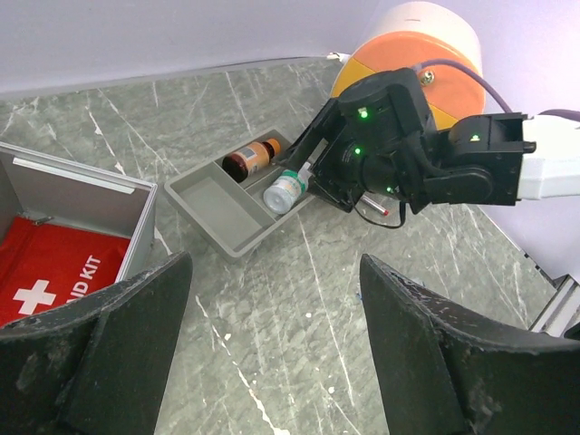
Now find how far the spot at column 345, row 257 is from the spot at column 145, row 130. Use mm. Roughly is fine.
About 370 mm.

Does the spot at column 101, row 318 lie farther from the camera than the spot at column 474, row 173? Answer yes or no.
No.

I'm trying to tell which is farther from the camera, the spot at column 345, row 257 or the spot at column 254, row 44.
The spot at column 254, row 44.

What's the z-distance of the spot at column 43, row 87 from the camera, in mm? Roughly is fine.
About 536 mm.

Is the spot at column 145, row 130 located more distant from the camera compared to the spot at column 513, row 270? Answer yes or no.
No.

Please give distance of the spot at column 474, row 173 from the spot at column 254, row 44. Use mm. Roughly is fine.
About 591 mm.

